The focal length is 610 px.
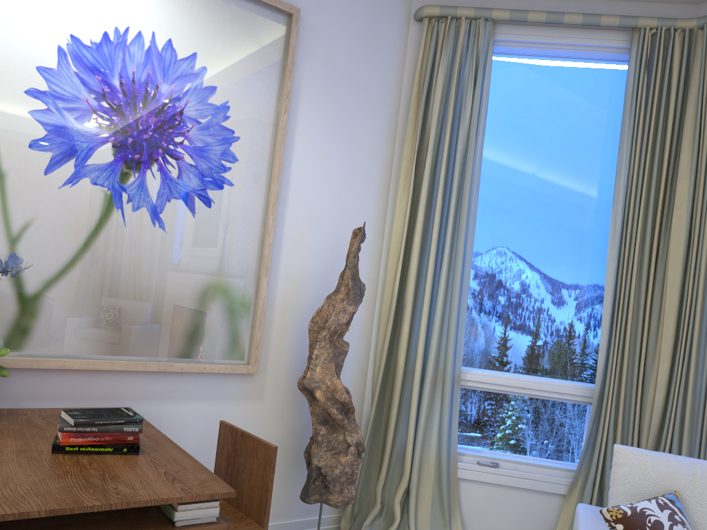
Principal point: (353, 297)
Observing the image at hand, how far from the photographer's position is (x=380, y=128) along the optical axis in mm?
2730

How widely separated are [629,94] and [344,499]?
81.5 inches

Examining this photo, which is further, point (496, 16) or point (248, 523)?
point (496, 16)

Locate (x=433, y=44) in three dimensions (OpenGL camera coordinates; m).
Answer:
(0.35, 1.12, -2.70)

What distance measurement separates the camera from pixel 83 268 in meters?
2.05

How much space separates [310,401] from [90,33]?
1.53 meters

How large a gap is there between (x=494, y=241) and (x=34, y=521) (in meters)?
2.12

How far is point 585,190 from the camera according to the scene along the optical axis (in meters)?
2.74

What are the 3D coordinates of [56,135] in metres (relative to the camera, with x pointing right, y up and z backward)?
(-0.96, 0.52, -1.98)

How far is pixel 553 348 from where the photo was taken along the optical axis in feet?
9.03

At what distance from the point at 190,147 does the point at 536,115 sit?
5.08 feet

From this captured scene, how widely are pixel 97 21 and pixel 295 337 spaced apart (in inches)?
53.1

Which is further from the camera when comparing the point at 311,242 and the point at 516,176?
the point at 516,176

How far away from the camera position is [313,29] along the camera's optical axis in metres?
2.50

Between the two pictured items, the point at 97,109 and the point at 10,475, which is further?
the point at 97,109

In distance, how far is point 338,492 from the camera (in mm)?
2362

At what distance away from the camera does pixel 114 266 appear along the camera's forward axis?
211 cm

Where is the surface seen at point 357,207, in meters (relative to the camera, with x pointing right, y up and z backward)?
(0.02, 0.40, -2.69)

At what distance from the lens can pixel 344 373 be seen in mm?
2717

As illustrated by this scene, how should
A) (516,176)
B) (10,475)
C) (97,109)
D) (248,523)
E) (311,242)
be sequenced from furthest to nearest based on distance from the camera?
(516,176) > (311,242) > (97,109) > (248,523) > (10,475)

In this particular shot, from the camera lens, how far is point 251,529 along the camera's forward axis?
182 centimetres

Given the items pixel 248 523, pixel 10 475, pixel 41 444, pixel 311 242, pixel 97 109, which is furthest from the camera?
pixel 311 242

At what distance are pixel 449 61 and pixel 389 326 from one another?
1202 mm
